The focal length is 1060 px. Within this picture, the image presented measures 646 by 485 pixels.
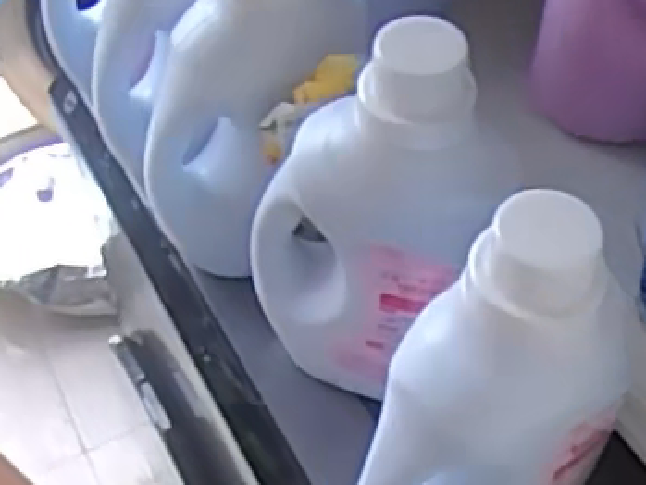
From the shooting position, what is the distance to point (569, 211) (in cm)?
45.8

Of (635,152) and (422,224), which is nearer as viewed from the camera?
(422,224)

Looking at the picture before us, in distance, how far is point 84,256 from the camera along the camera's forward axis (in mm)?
1834

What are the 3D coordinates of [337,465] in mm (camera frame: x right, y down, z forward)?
(10, 153, 727)

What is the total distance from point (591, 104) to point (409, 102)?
0.856ft

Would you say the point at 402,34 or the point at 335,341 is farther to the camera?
the point at 335,341

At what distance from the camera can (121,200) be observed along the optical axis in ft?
2.883

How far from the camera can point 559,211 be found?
460 millimetres

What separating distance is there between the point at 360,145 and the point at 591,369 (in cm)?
17.2

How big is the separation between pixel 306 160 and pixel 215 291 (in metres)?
0.224

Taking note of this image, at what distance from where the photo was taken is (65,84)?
2.948 feet

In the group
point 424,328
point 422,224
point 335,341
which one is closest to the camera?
point 424,328

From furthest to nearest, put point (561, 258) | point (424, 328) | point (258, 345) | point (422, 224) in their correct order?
point (258, 345), point (422, 224), point (424, 328), point (561, 258)

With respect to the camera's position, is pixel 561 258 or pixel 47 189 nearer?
pixel 561 258

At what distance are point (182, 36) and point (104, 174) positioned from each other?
260 mm

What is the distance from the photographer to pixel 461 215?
55.9 cm

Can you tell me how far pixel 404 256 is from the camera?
591 millimetres

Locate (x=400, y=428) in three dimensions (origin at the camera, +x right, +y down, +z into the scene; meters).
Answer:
(0.037, 0.090, 0.514)

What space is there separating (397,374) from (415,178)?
10.7 cm

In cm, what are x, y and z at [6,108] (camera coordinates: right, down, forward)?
(-59.9, -25.4, 197.7)

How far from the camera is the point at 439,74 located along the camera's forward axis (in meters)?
0.522

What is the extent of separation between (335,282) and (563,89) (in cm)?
23.8

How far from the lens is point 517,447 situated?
0.503m
